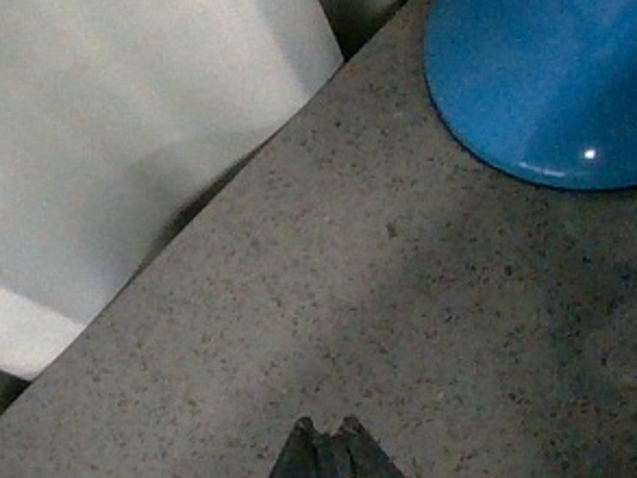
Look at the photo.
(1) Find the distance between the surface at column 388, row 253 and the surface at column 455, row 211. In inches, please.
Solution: 1.3
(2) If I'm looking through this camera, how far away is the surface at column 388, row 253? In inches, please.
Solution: 14.4
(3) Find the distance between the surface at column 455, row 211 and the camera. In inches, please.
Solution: 14.4
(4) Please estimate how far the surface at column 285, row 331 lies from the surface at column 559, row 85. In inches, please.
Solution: 5.8
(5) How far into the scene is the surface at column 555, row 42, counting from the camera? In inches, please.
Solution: 14.2
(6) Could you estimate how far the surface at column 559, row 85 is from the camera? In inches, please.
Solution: 14.0
